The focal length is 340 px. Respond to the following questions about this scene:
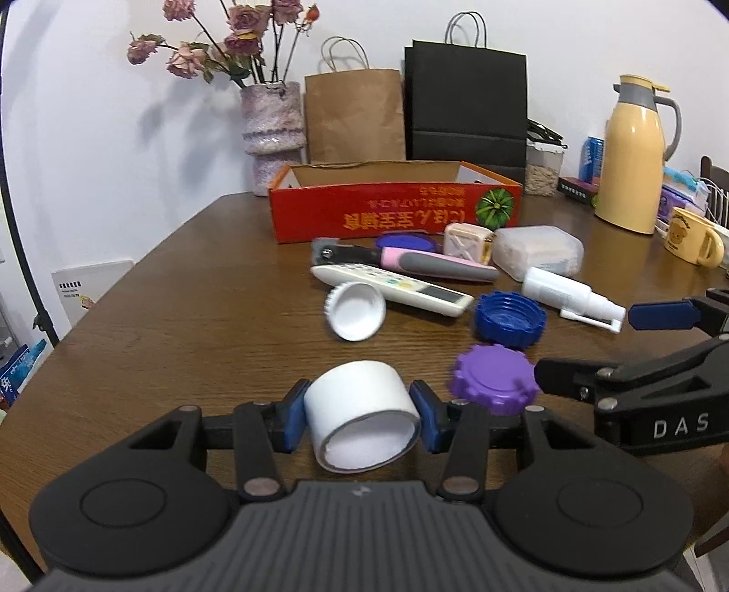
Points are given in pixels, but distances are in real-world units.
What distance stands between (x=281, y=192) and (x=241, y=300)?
0.151 metres

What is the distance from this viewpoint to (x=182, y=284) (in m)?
0.327

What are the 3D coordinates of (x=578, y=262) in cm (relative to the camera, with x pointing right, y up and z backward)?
(22.9, 4.4, -30.7)

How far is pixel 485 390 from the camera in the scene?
17.2cm

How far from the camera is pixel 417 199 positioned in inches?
15.63

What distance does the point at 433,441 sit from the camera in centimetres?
10.3

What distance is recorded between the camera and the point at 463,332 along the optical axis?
24.5 centimetres

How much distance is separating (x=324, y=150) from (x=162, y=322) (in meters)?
0.542

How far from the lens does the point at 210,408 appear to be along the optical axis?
0.185 meters

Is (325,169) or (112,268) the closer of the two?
(325,169)

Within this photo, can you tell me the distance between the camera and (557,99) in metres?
0.648

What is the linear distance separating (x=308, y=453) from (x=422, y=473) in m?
0.058

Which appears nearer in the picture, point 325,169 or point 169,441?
point 169,441

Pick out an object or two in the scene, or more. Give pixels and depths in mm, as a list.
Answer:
- white tape roll (360, 411): 111 mm

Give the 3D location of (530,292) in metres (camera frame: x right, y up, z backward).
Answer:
(0.145, 0.010, -0.270)

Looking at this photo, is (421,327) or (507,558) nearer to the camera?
(507,558)

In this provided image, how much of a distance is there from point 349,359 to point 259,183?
1.838 feet

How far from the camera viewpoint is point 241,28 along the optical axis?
404 millimetres
